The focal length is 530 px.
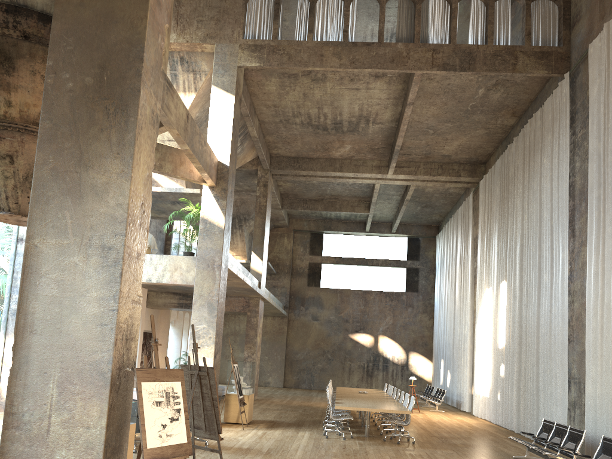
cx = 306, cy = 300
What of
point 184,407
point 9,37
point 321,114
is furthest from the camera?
point 321,114

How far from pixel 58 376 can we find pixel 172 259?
25.6 feet

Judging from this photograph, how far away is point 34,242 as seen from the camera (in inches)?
219

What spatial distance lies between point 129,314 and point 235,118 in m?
8.65

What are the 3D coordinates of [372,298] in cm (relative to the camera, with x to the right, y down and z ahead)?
(367, -11, 2892)

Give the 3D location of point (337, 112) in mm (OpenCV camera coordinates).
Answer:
(977, -5848, 16349)

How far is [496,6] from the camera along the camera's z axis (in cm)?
1309

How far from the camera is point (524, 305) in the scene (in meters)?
14.2

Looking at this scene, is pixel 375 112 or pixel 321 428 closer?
pixel 321 428

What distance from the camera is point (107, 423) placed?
5314 millimetres

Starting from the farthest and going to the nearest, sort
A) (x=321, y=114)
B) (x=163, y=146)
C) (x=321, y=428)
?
1. (x=321, y=114)
2. (x=321, y=428)
3. (x=163, y=146)

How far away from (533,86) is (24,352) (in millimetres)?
14013

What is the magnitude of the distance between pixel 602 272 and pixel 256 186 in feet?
50.1

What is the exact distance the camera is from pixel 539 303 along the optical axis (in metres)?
13.1

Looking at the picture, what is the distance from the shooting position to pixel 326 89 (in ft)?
49.2

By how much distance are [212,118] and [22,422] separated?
31.0 ft

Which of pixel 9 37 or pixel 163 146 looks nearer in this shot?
pixel 9 37

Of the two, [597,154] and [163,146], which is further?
[163,146]

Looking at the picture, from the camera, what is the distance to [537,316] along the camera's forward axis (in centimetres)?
1306

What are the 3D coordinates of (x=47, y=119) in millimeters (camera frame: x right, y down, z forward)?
(-2811, -1971, 5712)

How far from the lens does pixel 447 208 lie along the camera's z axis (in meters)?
25.5

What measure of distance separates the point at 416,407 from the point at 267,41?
14705mm

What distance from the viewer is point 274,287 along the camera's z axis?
29.0 meters
